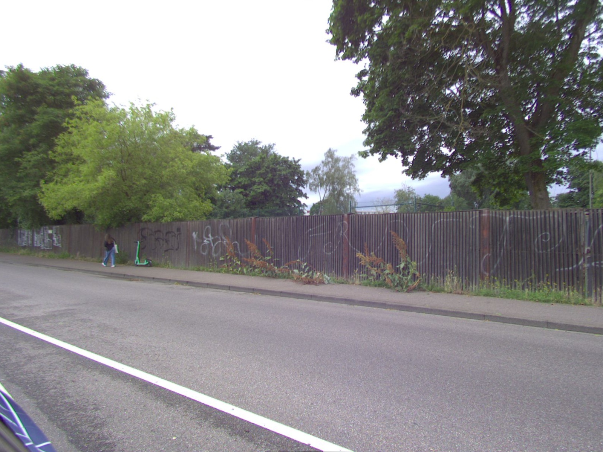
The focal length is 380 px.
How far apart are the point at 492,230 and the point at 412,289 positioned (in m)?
2.39

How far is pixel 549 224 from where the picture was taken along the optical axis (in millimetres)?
8300

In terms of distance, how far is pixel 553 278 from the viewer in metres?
8.27

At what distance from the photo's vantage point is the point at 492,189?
19333 millimetres

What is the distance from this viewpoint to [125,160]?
18.9 meters

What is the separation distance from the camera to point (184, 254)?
1663 centimetres

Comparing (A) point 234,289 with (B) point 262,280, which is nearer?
(A) point 234,289

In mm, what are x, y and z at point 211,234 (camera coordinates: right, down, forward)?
(-3640, 319, 15432)

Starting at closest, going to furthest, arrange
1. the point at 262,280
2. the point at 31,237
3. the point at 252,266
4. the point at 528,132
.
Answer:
the point at 262,280 < the point at 252,266 < the point at 528,132 < the point at 31,237

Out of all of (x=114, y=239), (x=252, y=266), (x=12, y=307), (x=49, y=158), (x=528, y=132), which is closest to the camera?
(x=12, y=307)

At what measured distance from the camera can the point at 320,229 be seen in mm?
12174

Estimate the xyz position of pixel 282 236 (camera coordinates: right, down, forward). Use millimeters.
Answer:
(-640, 365, 13087)

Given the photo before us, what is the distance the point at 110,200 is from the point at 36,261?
9576mm

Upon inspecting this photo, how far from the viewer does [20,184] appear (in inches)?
909

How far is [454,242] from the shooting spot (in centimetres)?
963

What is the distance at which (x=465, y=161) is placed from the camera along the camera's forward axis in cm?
1700

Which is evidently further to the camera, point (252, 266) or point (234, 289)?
point (252, 266)

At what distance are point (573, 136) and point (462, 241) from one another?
6816 millimetres

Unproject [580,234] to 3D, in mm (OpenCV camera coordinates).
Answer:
(5960, 186, 7888)

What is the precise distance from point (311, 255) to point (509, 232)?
5.89 m

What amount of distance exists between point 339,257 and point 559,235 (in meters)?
5.74

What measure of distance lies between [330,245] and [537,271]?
5.65 meters

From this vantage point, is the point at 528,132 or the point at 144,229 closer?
the point at 528,132
